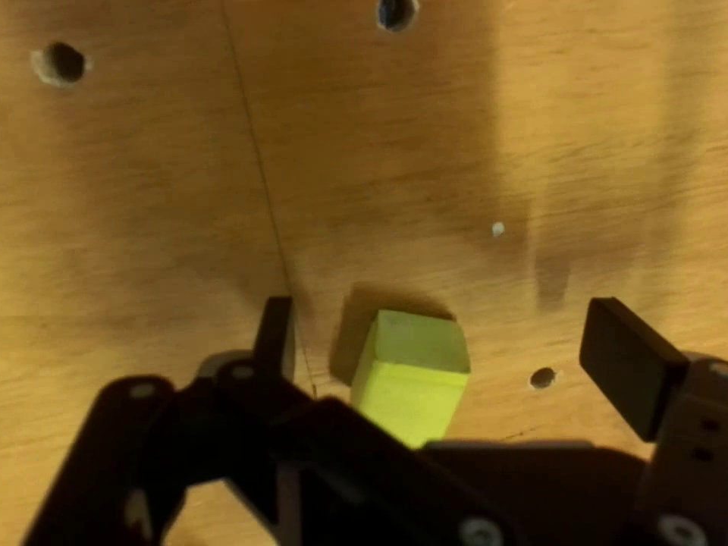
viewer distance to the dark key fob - not in this picture
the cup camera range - can't see any cup
